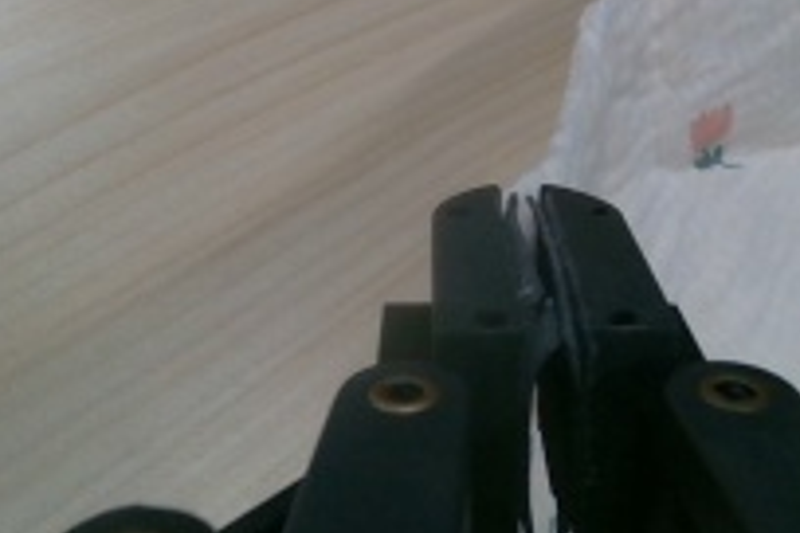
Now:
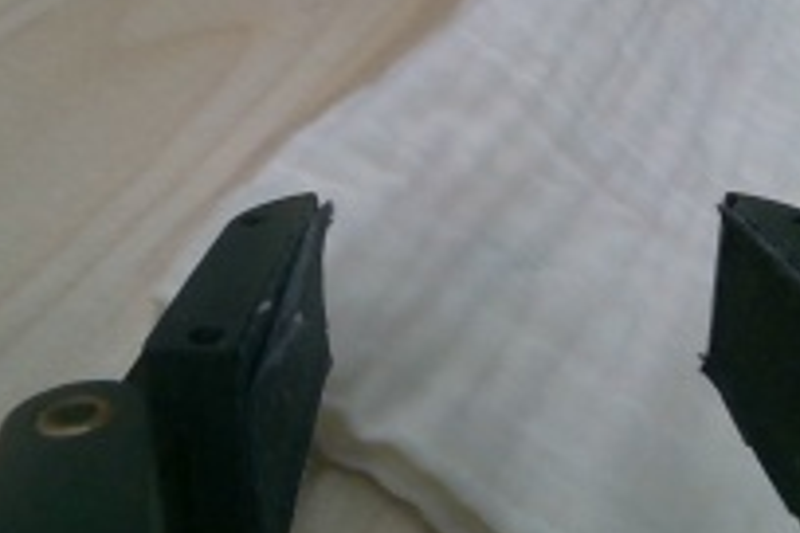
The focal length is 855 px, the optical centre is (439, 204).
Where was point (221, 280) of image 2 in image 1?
on the gripper
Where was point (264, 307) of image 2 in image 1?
on the gripper
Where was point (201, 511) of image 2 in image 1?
on the gripper
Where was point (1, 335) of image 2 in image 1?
out of view
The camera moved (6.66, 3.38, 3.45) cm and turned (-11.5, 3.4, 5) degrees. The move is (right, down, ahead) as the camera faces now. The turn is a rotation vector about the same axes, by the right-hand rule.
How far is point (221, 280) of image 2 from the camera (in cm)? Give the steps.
Match in image 1: it moves with the camera, so can't triangulate
Depth ≈ 8.1 cm
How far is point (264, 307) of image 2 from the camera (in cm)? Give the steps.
Match in image 1: it moves with the camera, so can't triangulate
Depth ≈ 7.7 cm
